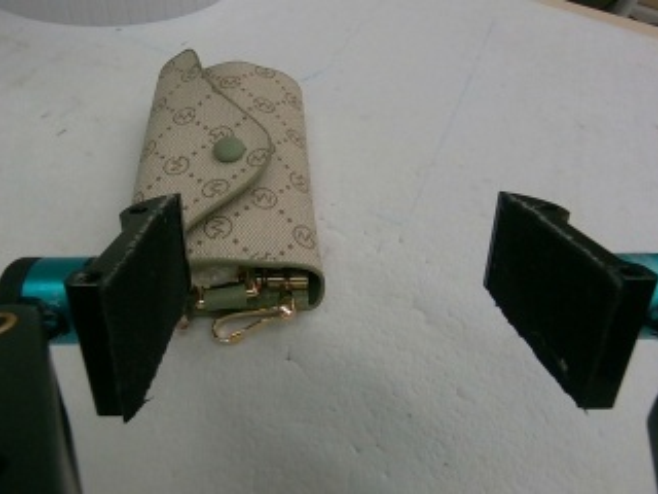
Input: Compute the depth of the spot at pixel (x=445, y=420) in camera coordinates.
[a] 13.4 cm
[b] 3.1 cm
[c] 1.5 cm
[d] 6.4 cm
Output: a
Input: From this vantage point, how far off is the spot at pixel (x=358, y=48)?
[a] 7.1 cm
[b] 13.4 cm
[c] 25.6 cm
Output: c
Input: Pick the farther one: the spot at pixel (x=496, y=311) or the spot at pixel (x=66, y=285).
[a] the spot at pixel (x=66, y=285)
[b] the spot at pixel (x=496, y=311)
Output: b
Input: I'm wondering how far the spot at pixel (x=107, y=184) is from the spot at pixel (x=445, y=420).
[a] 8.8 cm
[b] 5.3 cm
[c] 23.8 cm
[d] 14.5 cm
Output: d
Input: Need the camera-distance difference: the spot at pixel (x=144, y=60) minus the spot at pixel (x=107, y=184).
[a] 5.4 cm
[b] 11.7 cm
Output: a
